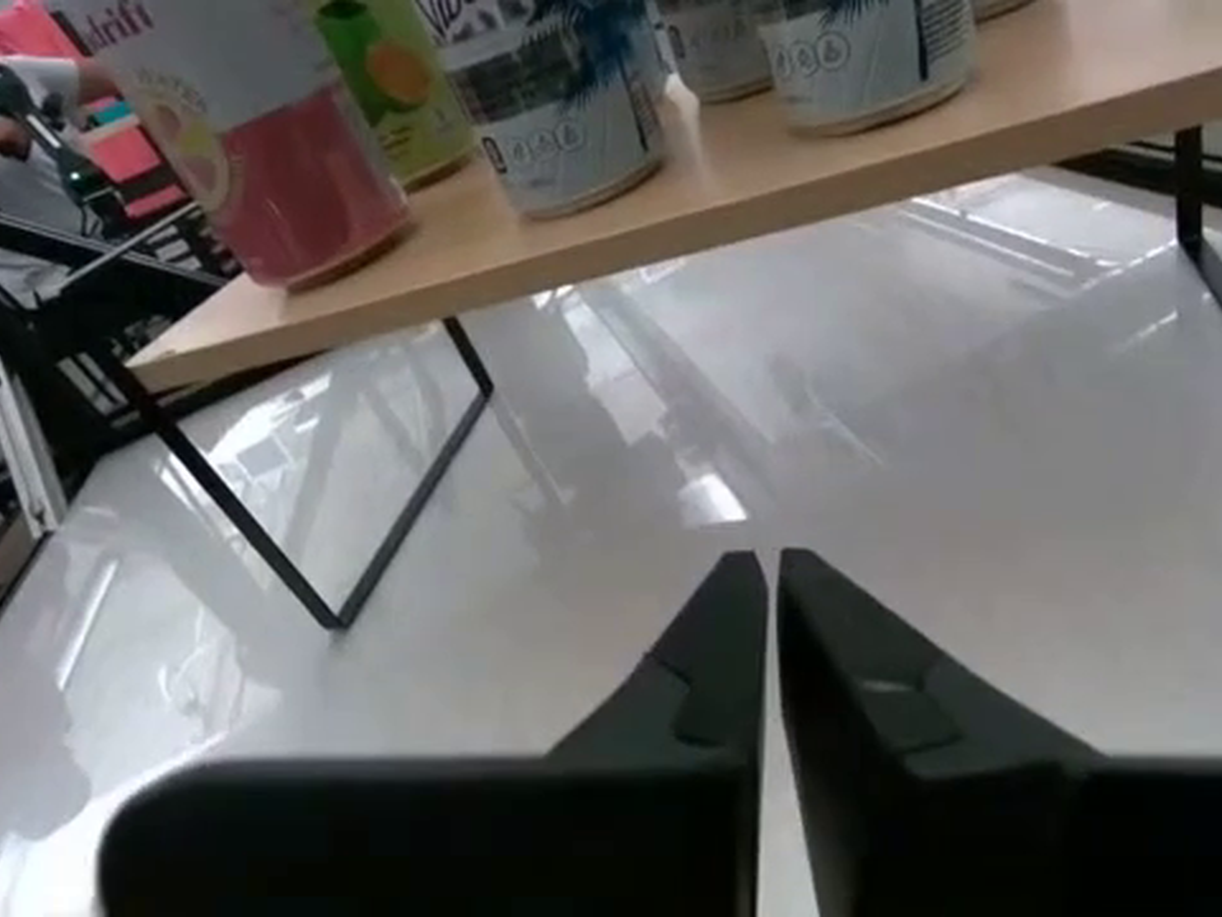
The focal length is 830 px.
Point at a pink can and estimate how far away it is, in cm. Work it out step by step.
Position in the image: (222, 67)
Edges: (169, 158), (325, 44)
Apparent span = √((325 − 169)² + (158 − 44)²) = 193 px
Actual span ≈ 6.3 cm
Depth = focal length × actual span / apparent span = 830 × 6.3 / 193 = 27.1 cm
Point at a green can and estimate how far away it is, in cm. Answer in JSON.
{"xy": [375, 36], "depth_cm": 33.6}
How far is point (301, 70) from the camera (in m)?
0.27
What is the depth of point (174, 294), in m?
0.67
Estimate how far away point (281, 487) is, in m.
0.53
